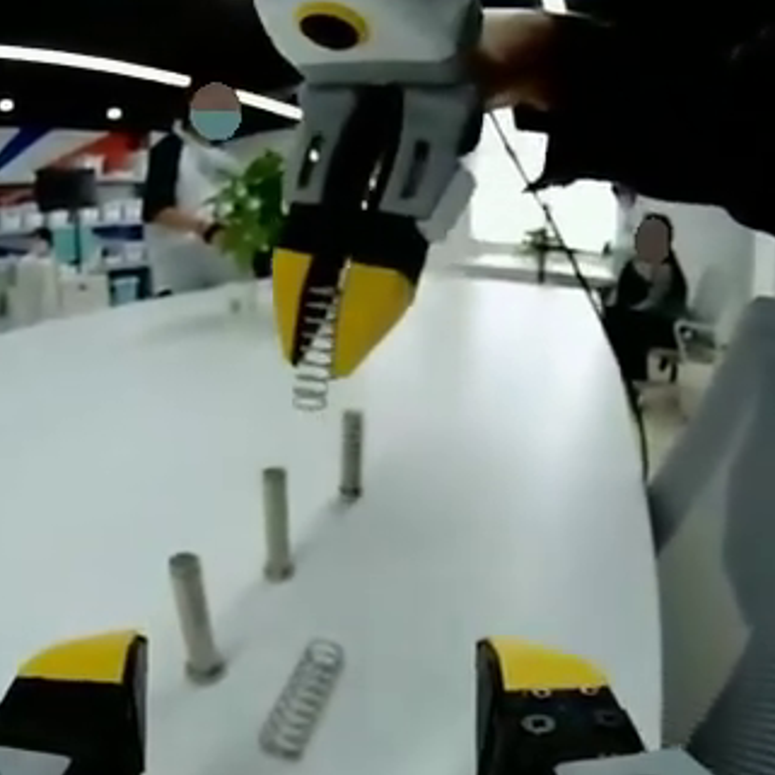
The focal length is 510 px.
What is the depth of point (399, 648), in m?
0.200
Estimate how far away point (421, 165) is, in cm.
18.4
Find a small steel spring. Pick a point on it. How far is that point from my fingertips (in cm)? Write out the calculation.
Where the fingertips would meet: pixel (338, 638), depth ≈ 11.6 cm
Small steel spring: pixel (322, 300), depth ≈ 21.1 cm
Ahead = object depth - fingertip depth = 21.1 - 11.6 = 9.5 cm
Right of the fingertips ≈ -0.4 cm
Down from the fingertips ≈ -9.9 cm
Total distance = sqrt(ahead^2 + right^2 + down^2) = sqrt(9.5^2 + (-0.4)^2 + (-9.9)^2) = 13.7 cm
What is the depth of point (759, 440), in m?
0.223
